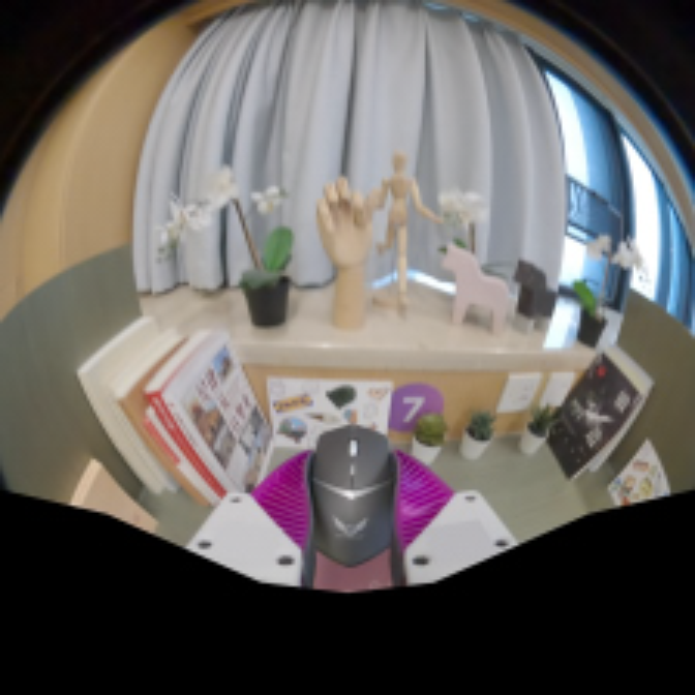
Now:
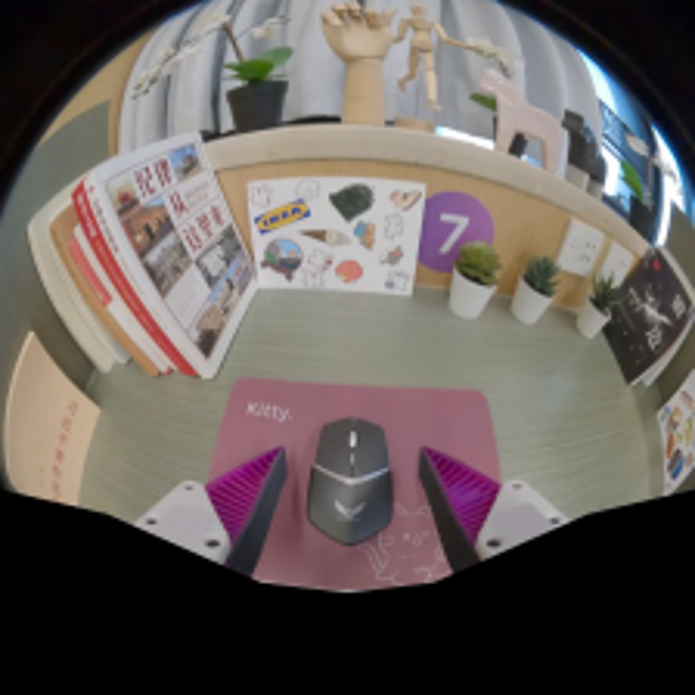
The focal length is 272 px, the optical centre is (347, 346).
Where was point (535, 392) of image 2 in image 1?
hidden
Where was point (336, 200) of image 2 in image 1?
[330, 395]
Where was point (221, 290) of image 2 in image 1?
[254, 455]
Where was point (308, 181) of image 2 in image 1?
[311, 381]
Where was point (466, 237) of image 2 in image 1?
[423, 410]
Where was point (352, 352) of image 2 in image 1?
hidden
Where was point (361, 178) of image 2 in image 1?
[347, 380]
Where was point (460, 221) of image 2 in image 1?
[418, 401]
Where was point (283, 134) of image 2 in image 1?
[293, 348]
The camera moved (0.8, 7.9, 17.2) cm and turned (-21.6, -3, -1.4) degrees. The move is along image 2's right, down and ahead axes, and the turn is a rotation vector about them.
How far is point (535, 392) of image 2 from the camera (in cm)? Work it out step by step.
In image 1: hidden, so can't triangulate
Estimated depth ≈ 26.0 cm
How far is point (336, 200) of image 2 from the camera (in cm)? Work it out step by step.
In image 1: (330, 395)
Lens distortion: too large to triangulate
Estimated depth ≈ 28.4 cm
